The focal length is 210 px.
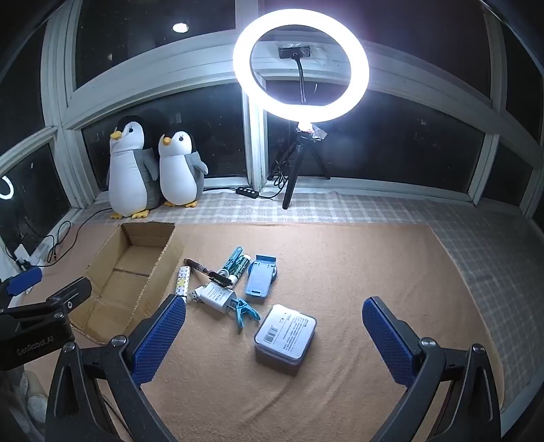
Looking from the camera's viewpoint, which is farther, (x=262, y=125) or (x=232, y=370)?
(x=262, y=125)

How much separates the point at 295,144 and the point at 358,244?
277mm

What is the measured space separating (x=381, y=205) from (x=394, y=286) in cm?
29.1

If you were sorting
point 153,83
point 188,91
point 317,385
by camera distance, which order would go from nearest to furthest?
point 317,385 < point 153,83 < point 188,91

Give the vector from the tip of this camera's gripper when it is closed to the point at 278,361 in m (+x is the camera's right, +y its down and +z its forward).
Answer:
(0.006, 0.133, 0.119)

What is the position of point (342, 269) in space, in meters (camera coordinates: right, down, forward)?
(0.128, 0.061, 0.369)

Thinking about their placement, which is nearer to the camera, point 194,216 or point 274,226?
point 274,226

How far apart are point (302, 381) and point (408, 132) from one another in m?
0.695

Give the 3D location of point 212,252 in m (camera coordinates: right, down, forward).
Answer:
(-0.122, 0.033, 0.410)

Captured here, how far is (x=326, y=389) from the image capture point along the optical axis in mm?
213

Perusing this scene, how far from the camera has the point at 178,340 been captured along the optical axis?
26.6 centimetres

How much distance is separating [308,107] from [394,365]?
0.450 metres

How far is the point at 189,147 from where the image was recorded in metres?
0.467

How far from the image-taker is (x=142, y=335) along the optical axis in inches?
2.75

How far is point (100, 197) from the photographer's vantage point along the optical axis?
62.6cm

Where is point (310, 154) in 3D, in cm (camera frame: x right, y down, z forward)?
(11.0, -24.0, 57.8)

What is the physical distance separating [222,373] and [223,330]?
0.226ft

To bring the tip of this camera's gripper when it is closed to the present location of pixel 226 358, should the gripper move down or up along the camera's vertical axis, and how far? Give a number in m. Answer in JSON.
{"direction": "down", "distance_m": 0.132}

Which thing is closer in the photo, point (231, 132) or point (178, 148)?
point (178, 148)

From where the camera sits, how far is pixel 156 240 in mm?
406

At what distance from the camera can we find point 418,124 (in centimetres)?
47.2

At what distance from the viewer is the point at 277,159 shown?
54.8cm

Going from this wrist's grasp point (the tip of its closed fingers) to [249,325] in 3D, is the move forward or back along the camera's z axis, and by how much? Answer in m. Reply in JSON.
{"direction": "forward", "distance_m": 0.163}

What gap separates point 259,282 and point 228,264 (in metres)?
0.070

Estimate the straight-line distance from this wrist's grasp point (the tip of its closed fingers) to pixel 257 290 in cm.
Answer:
20.2

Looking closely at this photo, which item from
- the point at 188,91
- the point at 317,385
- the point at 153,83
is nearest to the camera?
the point at 317,385

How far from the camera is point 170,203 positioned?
55.3 centimetres
